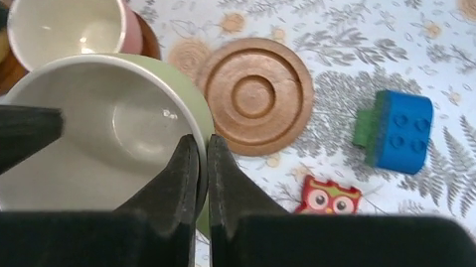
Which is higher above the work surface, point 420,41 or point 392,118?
It's point 392,118.

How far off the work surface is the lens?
It's 0.37 m up.

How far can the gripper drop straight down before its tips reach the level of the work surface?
I'd estimate 0.22 m.

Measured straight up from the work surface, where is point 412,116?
Its height is 0.08 m.

